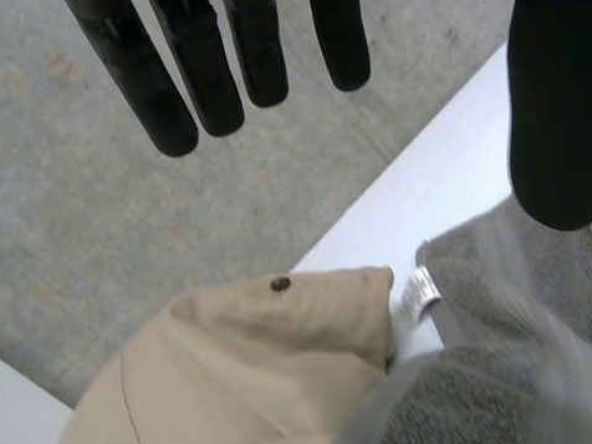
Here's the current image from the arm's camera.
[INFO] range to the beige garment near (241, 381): 26.0 centimetres
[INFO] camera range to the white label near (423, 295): 40.2 centimetres
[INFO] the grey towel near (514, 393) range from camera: 21.6 centimetres
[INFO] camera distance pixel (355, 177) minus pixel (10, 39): 15.1 centimetres
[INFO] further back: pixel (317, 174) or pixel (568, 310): pixel (317, 174)
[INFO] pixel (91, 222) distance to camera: 65.3 centimetres
